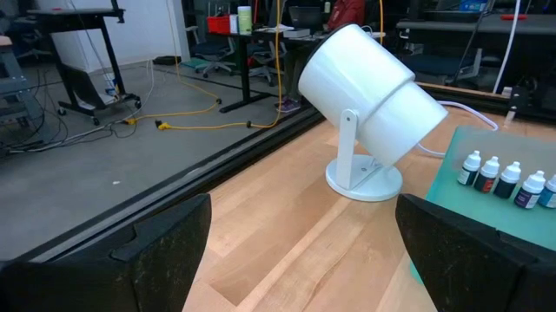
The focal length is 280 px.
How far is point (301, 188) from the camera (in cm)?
39.8
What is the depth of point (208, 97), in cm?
279.0
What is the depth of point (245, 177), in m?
0.423
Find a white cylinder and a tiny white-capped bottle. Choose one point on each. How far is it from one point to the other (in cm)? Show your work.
White cylinder: at (356, 79), depth ≈ 30.1 cm
Tiny white-capped bottle: at (472, 164), depth ≈ 37.6 cm
Gap across the image ≈ 20.0 cm
Depth gap = 37.6 - 30.1 = 7.5 cm
Distance = √(gap across the image² + depth gap²) = √(20.0² + 7.5²) = 21.4 cm
